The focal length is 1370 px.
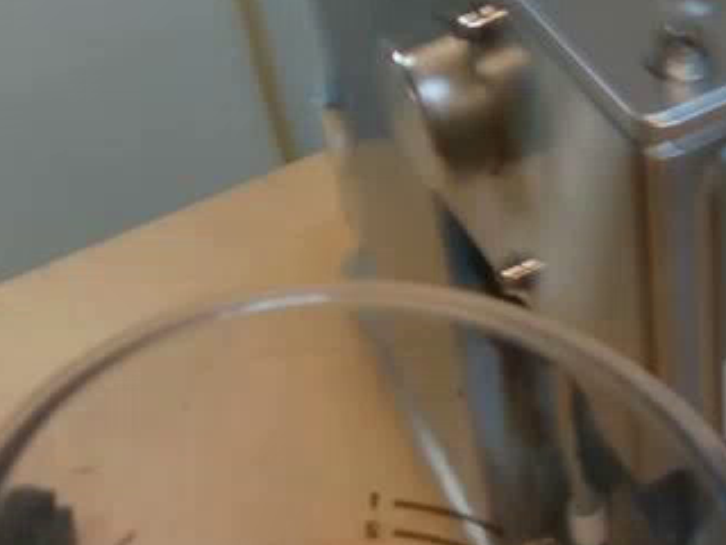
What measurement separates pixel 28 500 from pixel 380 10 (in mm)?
282

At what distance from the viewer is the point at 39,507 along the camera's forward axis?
0.100 m

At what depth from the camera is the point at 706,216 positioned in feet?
0.768

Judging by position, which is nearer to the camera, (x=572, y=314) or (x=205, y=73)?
(x=572, y=314)

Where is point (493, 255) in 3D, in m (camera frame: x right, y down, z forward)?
(0.032, -0.004, 0.343)

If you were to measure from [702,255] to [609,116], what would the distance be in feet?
0.097

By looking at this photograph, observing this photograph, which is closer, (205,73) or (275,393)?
(275,393)

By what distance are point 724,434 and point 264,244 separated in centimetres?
43.3

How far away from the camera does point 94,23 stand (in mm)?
1085

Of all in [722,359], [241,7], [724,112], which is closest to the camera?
[724,112]

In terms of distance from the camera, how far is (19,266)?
47.51 inches

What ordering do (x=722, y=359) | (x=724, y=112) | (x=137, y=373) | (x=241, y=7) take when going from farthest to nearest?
(x=241, y=7) → (x=722, y=359) → (x=724, y=112) → (x=137, y=373)

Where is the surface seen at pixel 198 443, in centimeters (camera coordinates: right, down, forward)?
(-1.3, 1.3, 10.6)

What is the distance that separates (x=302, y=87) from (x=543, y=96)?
955 mm

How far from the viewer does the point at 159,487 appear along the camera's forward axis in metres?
0.106

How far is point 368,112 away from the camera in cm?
43.9

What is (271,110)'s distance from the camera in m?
1.206

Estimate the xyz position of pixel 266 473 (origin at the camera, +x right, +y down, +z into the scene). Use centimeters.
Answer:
(-0.8, 1.6, 10.9)

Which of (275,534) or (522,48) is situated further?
(522,48)

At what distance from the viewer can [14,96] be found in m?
1.100

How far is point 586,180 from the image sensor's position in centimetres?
25.5

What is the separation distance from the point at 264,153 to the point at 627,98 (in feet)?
3.325

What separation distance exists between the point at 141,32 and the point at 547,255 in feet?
2.816
